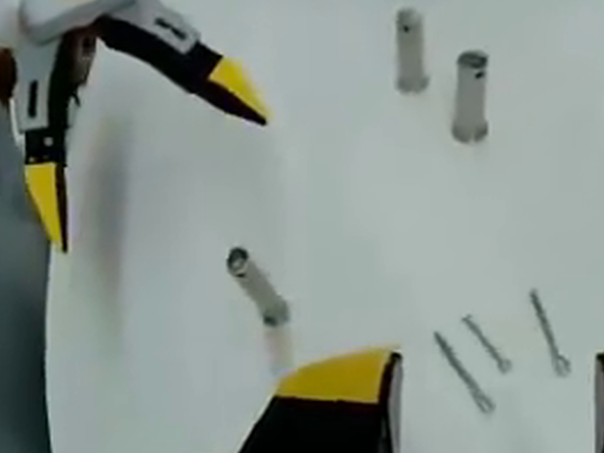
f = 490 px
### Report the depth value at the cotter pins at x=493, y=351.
236 mm

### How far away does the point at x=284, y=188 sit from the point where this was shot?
328 mm

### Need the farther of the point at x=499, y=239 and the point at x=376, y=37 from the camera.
The point at x=376, y=37

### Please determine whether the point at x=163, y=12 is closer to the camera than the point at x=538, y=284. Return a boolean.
False

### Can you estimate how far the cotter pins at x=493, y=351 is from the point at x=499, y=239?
71 mm

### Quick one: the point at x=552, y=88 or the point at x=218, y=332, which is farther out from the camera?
The point at x=552, y=88

